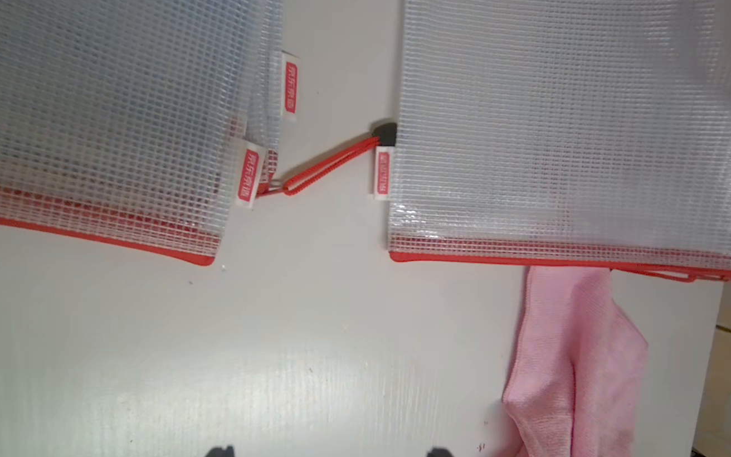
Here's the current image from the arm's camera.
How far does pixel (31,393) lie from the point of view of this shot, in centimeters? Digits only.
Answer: 15.3
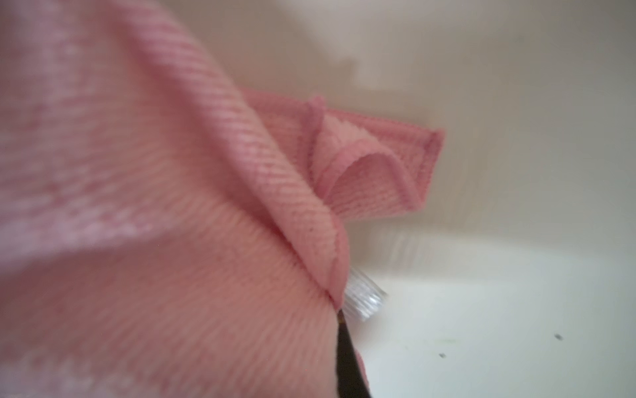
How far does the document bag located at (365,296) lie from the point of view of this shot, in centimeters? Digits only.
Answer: 10.8
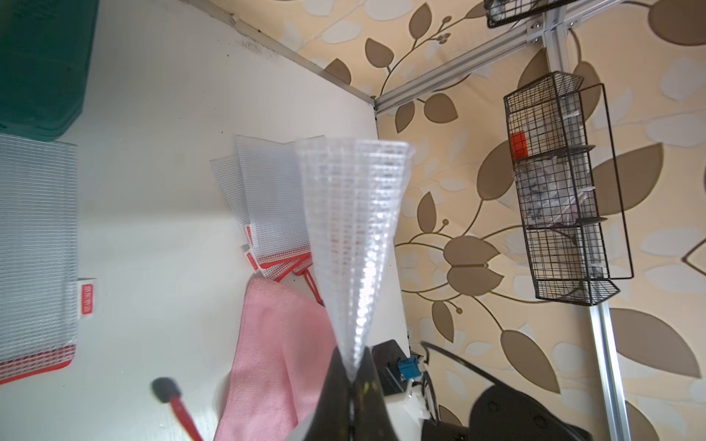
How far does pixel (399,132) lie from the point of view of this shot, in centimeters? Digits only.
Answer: 72.9
